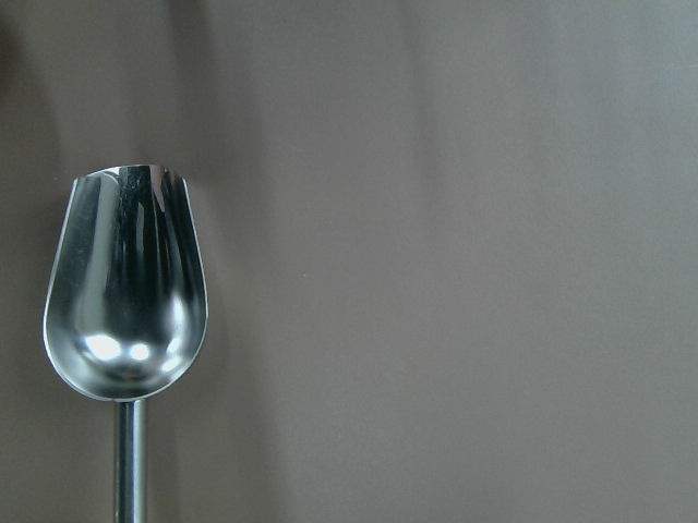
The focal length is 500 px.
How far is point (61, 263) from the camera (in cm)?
31.3
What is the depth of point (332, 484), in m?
0.358
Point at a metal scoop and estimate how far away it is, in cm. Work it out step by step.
Position in the image: (127, 311)
Endpoints: (44, 328), (196, 354)
Span in pixels = √((196 - 44)² + (354 - 328)²) = 154 px
Physical span ≈ 9.5 cm
Distance = focal length · physical span / span in pixels = 500 · 9.5 / 154 = 30.8 cm
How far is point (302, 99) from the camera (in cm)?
34.3
